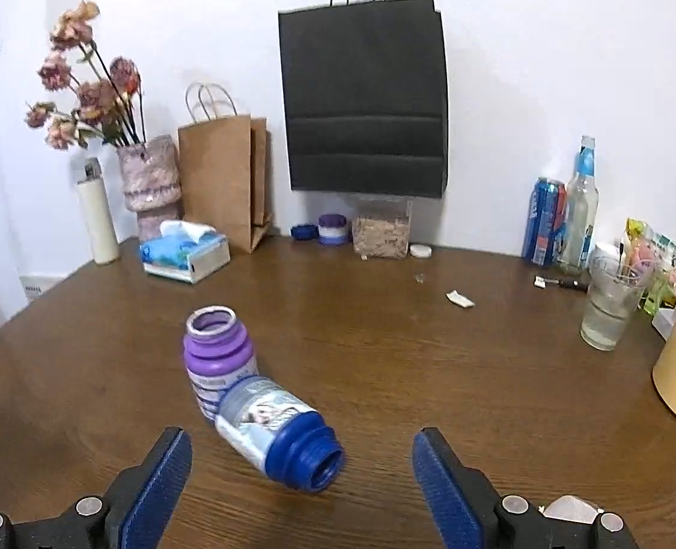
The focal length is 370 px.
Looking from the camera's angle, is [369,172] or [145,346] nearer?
[145,346]

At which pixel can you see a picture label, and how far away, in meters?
(275, 423), 0.240 meters

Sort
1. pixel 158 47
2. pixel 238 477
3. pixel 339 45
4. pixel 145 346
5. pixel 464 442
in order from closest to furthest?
pixel 238 477 < pixel 464 442 < pixel 145 346 < pixel 339 45 < pixel 158 47

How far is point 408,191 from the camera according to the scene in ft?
1.813

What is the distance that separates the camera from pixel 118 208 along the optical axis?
84.9 cm

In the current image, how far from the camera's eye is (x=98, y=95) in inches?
20.22

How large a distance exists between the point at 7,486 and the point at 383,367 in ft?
1.391

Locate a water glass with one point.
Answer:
(609, 303)

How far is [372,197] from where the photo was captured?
0.623 metres

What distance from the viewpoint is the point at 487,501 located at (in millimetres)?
69

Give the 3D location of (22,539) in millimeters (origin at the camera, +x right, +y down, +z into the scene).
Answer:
(-70, 56, 42)

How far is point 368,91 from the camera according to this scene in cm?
50.9

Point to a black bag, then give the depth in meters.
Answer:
(365, 99), 0.516 meters

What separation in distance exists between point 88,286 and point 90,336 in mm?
209

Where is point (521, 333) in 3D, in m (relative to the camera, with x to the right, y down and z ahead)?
(0.243, 0.069, 0.439)

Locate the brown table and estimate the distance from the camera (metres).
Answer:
[428,381], 0.364 metres

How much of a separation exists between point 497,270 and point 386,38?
420 millimetres

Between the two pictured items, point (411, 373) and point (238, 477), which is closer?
point (238, 477)

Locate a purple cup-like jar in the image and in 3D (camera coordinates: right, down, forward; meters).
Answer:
(221, 357), at (-0.093, 0.066, 0.281)

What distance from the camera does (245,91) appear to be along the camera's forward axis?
659mm

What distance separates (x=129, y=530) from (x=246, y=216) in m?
0.646

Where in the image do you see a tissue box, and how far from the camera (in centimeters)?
[185, 255], 55.7 centimeters

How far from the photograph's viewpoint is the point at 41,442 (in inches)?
10.30
